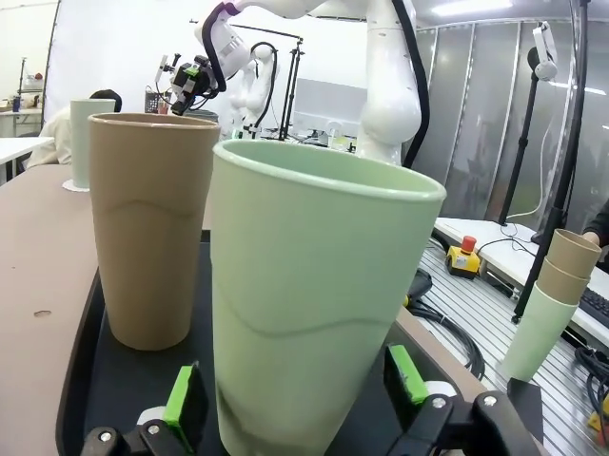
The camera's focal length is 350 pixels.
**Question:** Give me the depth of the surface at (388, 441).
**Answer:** 0.18 m

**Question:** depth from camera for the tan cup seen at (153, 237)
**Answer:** 0.19 m

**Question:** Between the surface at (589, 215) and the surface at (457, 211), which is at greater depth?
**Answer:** the surface at (457, 211)

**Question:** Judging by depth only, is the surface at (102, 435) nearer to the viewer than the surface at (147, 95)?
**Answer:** yes

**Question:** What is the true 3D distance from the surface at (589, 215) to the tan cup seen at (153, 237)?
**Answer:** 2.73 m

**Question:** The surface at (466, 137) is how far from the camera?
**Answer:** 2.94 m

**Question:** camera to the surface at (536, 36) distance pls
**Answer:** 0.86 m

